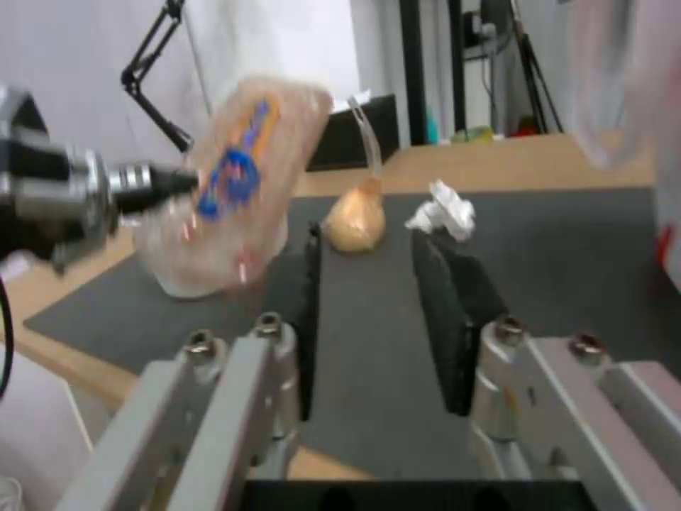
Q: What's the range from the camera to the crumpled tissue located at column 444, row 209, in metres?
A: ~0.411 m
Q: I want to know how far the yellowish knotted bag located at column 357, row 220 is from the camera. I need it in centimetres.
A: ~44.4 cm
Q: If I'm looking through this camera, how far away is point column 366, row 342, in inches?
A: ~12.6 in
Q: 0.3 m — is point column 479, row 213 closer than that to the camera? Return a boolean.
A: false
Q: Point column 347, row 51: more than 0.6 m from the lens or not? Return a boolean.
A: true
